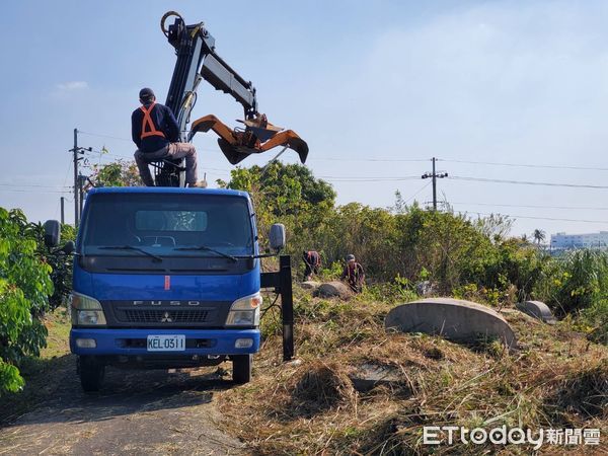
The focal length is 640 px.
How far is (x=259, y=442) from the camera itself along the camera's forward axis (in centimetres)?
538

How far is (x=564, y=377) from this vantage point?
523 centimetres

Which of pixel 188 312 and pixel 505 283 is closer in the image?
pixel 188 312

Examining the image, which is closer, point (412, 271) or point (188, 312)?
point (188, 312)

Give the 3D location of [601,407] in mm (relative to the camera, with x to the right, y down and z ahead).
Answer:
(2198, 1330, 4754)

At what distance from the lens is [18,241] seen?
20.7ft

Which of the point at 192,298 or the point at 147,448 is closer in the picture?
the point at 147,448

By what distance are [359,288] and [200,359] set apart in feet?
21.4

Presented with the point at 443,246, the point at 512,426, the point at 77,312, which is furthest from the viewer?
the point at 443,246

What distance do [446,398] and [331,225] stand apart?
49.9 feet

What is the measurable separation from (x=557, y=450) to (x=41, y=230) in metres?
9.08

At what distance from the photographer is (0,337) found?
22.2 feet

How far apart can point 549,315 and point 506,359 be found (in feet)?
15.2

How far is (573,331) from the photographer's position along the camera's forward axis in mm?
8891

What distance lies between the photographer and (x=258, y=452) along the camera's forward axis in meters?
5.23

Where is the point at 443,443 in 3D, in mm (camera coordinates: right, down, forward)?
(969, 1498, 4473)

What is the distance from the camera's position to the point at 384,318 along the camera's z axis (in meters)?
8.61

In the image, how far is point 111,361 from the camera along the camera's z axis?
6754mm

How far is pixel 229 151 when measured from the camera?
10.6 metres

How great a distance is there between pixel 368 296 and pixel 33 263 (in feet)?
21.4

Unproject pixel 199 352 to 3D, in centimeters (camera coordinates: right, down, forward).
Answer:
(-110, 130, 671)

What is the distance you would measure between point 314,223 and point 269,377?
44.4 feet

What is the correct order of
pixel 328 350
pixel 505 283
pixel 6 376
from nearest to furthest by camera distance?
1. pixel 6 376
2. pixel 328 350
3. pixel 505 283
